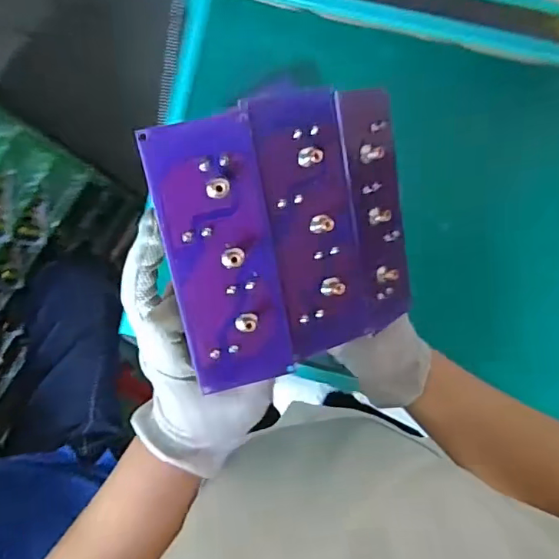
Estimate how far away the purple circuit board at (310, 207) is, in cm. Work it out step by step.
Edge pixels: (284, 90), (340, 345)
Actual size ≈ 13.9 cm
Size in the image = sqrt((340 - 284)^2 + (345 - 90)^2) = 261 px
Focal length ≈ 540 px
Depth = focal length * actual size / size in the image = 540 * 13.9 / 261 = 28.8 cm
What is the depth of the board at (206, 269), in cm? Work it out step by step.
Edge pixels: (190, 121), (252, 383)
Actual size ≈ 13.7 cm
Size in the image = sqrt((252 - 190)^2 + (383 - 121)^2) = 269 px
Depth = focal length * actual size / size in the image = 540 * 13.7 / 269 = 27.5 cm
